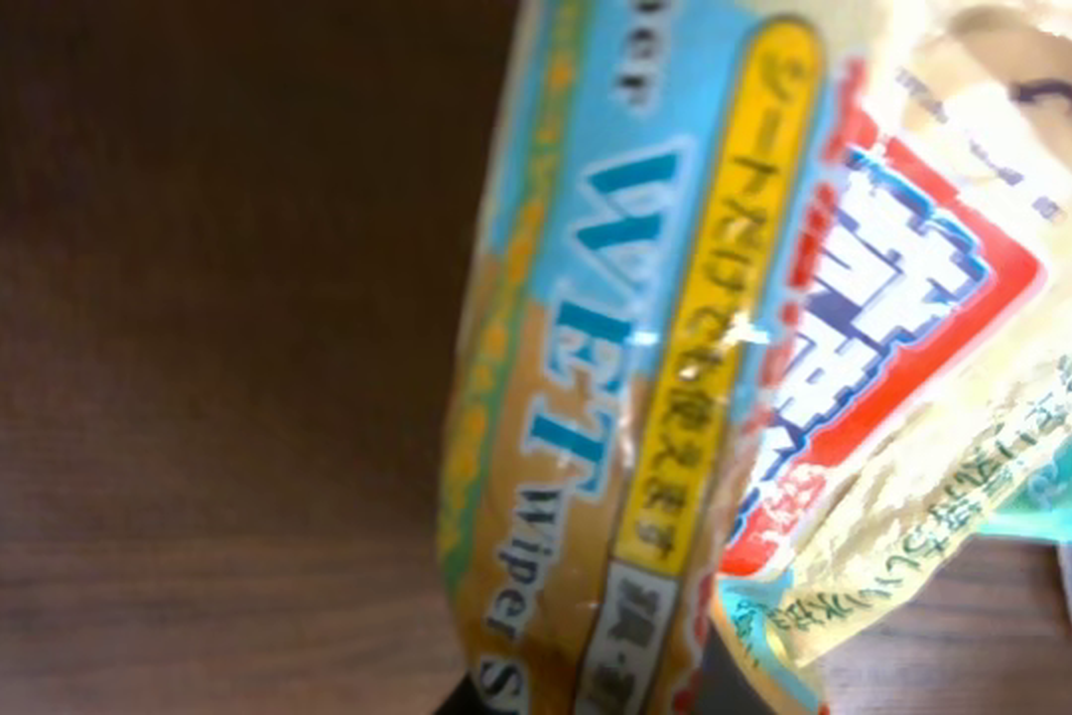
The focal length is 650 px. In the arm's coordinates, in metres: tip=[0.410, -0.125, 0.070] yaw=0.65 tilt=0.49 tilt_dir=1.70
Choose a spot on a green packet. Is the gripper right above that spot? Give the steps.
Green packet: pixel (1065, 509)
Going straight down, the gripper lands at: (528, 473)
Offset right in the picture ≈ 0.151 m
Offset up in the picture ≈ -0.012 m
Picture right, in the arm's axes = (cos(yaw), sin(yaw)) = (cos(0.65), sin(0.65)) = (0.796, 0.605)
Picture up, in the arm's axes = (-sin(yaw), cos(yaw)) = (-0.605, 0.796)
Move = offset right × picture right + offset up × picture up = 0.151 × (0.796, 0.605) + (-0.012) × (-0.605, 0.796) = (0.127, 0.082) m
Target = tip + move = (0.410, -0.125) + (0.127, 0.082) = (0.537, -0.043) m
Length of the move = √(0.127² + 0.082²) = 0.151 m
Lined up (within 0.02 m)? 0.151 ≥ 0.02, so no
